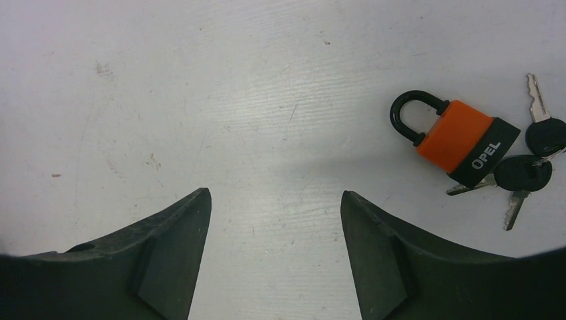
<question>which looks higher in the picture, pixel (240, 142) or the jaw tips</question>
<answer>Pixel (240, 142)</answer>
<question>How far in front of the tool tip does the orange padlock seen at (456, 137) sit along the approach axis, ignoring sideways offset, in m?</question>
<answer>Approximately 0.047m</answer>
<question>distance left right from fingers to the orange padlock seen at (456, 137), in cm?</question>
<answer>Right 11.5cm</answer>
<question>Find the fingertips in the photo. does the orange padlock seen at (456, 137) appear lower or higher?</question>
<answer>Higher</answer>
